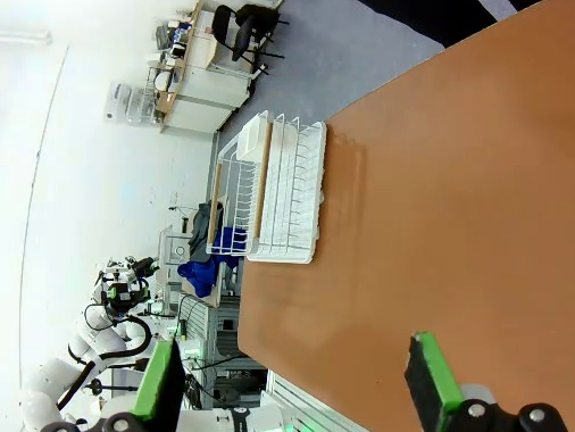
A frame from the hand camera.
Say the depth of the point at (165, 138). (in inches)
224.8

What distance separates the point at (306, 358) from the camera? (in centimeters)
82.9

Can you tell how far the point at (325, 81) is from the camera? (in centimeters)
307.6

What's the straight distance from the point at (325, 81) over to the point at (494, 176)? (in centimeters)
279.3

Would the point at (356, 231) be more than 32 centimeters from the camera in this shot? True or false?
True

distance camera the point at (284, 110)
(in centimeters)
378.5

